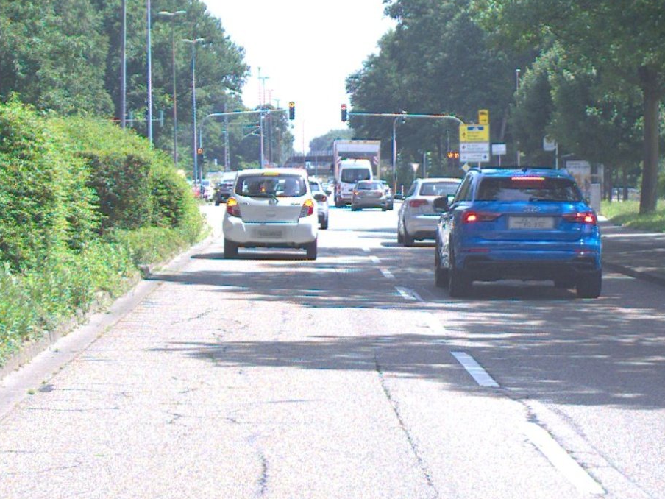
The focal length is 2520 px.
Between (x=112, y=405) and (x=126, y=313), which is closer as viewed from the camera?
(x=112, y=405)

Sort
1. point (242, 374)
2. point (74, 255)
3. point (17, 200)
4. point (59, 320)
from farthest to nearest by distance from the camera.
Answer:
point (17, 200) > point (74, 255) > point (59, 320) > point (242, 374)

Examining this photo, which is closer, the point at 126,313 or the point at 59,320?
the point at 59,320

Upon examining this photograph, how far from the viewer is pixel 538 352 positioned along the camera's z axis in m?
21.8

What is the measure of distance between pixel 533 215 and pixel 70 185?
18.1 ft

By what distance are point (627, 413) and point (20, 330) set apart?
4.70m

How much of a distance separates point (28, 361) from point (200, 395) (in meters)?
1.70

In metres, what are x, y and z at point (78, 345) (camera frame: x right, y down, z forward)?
(-2.15, 0.81, 21.34)

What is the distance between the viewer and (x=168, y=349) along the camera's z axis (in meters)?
21.5

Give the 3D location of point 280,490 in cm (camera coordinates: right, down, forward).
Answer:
(-25, 115, 1212)

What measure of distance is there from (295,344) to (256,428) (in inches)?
276

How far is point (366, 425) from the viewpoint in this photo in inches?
604

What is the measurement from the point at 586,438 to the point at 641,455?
1069 millimetres

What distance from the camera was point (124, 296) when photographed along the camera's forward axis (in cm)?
2687

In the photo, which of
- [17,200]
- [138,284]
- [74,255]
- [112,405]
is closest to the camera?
[112,405]

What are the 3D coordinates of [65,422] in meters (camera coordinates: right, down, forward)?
(-1.61, 1.03, 15.11)

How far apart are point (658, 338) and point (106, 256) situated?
8.46m

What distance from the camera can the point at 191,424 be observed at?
14868 mm

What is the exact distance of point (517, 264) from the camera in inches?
1167

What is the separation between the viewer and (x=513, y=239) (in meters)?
29.6

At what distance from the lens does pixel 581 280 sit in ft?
97.4

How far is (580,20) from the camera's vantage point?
6158 cm
